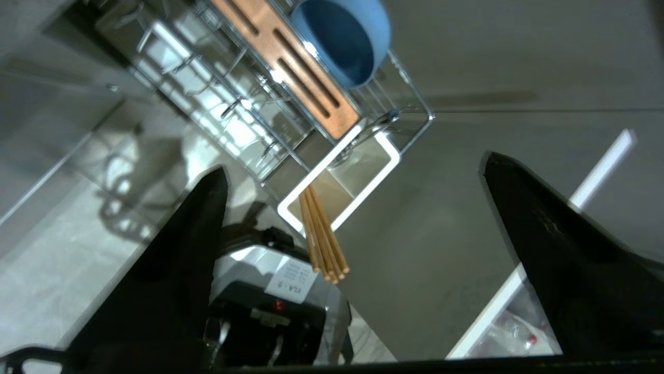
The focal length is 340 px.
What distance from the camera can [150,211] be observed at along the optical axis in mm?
863

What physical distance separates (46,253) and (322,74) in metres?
0.846

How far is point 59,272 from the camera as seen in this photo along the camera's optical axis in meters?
0.812

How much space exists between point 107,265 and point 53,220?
159 mm

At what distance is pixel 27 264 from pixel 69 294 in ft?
0.372

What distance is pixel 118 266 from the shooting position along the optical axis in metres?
0.858

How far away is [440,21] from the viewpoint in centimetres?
45.2

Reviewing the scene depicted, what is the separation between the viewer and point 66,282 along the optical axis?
0.819 m

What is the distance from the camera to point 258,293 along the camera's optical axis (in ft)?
2.428

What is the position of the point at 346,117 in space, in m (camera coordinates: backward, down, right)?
(-0.386, -0.079, 0.021)

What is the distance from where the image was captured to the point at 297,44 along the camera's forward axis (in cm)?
35.5

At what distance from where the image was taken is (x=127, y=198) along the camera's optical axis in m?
0.841

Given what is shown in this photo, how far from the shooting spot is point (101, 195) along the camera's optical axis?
82.2cm

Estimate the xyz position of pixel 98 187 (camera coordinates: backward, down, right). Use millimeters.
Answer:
(-817, 5, -560)

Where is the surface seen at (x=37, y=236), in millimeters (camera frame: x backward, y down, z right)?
(-789, 121, -688)

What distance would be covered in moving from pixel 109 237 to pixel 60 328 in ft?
0.827

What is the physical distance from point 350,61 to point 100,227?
0.781 meters
